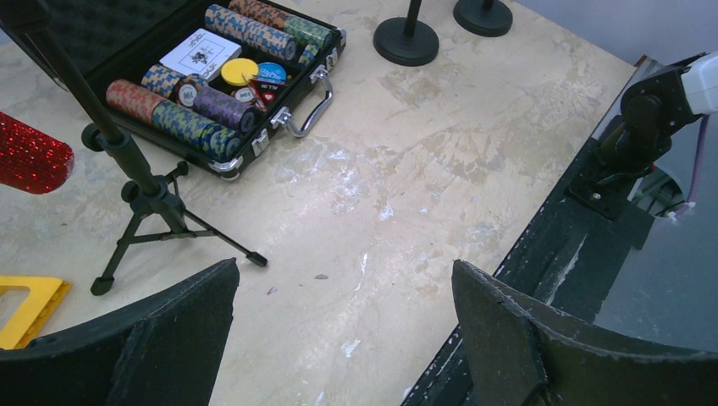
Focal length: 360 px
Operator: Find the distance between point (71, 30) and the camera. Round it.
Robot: Depth: 42 cm.
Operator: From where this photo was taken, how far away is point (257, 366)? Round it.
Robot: Its depth is about 34 cm.
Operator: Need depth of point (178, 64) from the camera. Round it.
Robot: I'd estimate 49 cm.
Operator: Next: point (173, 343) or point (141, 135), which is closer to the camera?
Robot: Point (173, 343) is in front.
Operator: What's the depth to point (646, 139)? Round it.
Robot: 43 cm, roughly.
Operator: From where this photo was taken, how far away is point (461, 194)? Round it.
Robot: 47 cm from the camera.
